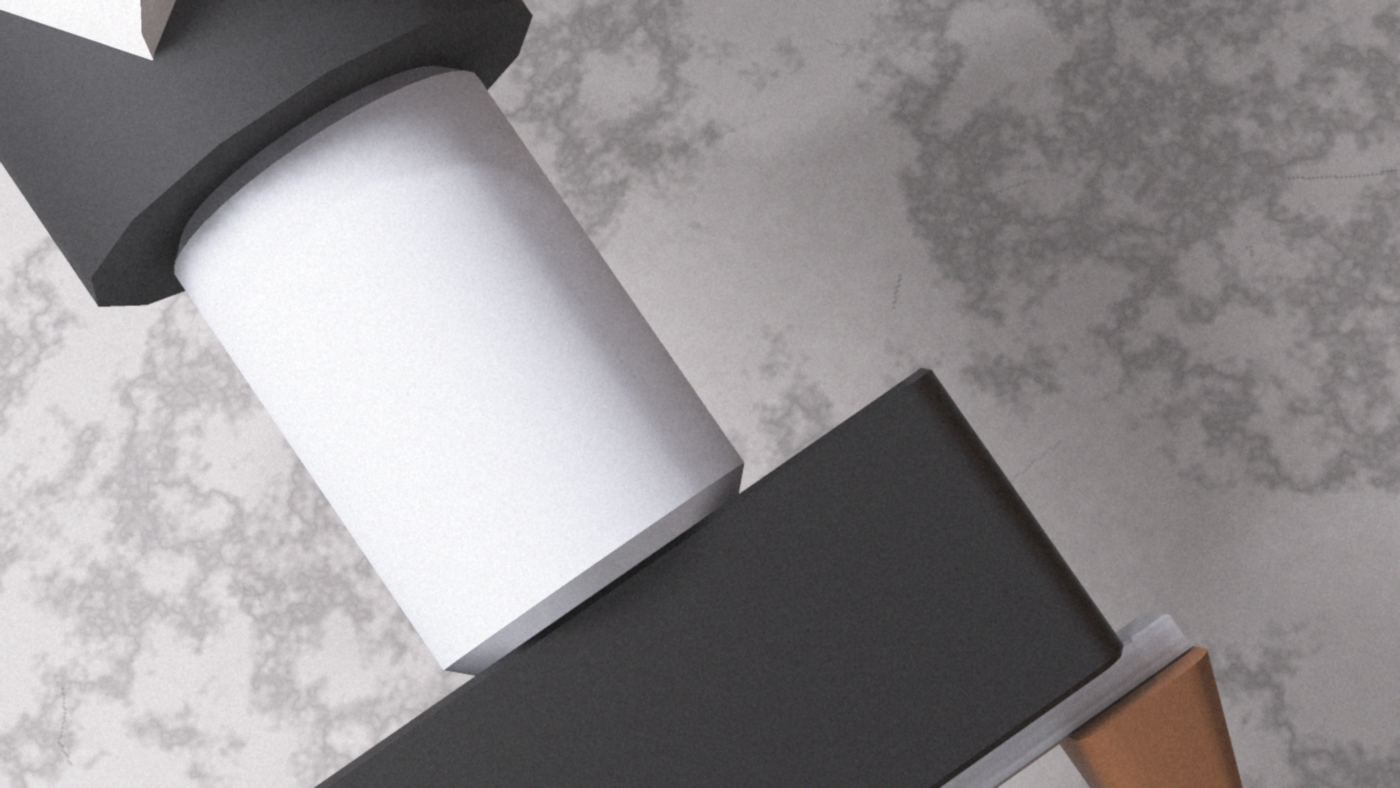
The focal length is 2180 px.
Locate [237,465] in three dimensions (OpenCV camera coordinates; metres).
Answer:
(-0.098, 0.015, 0.460)

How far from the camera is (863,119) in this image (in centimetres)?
46.0

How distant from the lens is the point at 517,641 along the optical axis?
0.274 metres

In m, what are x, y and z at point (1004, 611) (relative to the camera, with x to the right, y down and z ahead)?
(0.038, 0.027, 0.275)

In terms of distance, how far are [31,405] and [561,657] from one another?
238 millimetres

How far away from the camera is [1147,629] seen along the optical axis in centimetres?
28.7

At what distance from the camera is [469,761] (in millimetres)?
273

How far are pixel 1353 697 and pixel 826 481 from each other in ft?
0.574

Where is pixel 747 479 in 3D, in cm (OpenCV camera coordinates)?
(1.0, 1.7, 44.0)

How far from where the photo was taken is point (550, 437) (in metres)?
0.269

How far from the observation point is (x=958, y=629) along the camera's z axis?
27.5cm

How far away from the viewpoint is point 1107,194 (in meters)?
0.446

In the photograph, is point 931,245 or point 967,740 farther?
point 931,245

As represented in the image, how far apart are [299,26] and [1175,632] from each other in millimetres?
136

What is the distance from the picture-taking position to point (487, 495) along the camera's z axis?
269 millimetres

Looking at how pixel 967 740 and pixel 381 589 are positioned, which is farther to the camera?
pixel 381 589

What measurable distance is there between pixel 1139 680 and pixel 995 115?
0.195m

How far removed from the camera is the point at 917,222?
451 mm

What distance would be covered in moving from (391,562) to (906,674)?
2.64 inches

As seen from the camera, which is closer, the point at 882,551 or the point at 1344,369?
the point at 882,551

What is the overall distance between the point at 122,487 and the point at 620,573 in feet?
0.731
